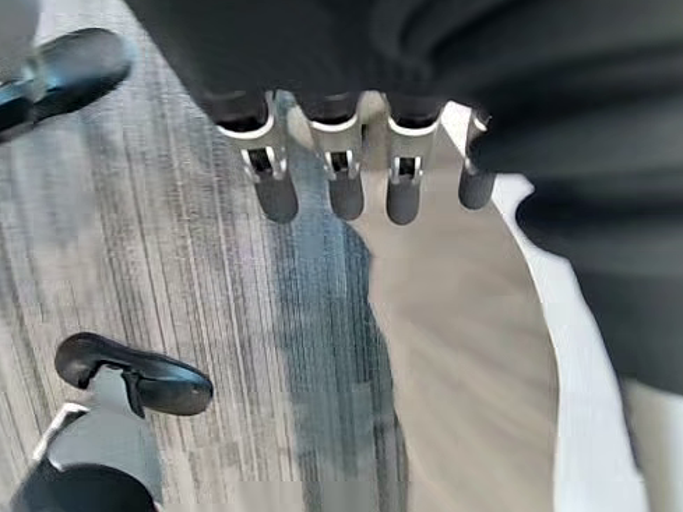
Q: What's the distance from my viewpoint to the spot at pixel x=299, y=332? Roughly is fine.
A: 73 cm
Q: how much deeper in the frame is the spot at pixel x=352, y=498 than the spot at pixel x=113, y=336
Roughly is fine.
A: 18 cm
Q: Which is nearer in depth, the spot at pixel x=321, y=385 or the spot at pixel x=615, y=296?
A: The spot at pixel x=615, y=296
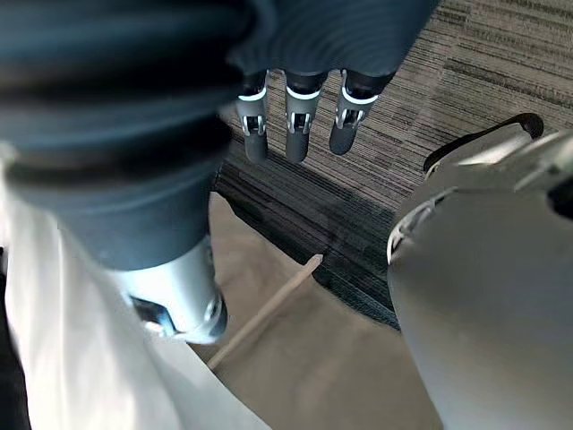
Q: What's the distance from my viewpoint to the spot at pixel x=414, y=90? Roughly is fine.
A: 53 cm
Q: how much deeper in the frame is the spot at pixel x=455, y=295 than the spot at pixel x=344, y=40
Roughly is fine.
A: 8 cm
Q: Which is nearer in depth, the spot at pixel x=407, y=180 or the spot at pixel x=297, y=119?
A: The spot at pixel x=297, y=119
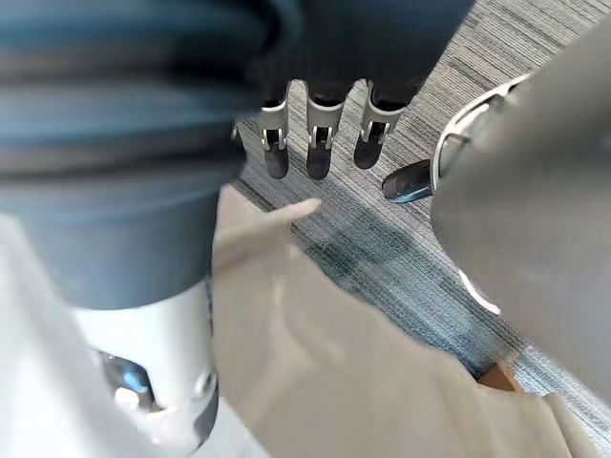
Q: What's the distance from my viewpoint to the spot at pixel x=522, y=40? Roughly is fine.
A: 64 cm
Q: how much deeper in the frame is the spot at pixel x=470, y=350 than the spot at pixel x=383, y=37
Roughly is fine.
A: 56 cm
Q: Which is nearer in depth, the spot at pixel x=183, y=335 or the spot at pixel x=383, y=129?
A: The spot at pixel x=183, y=335
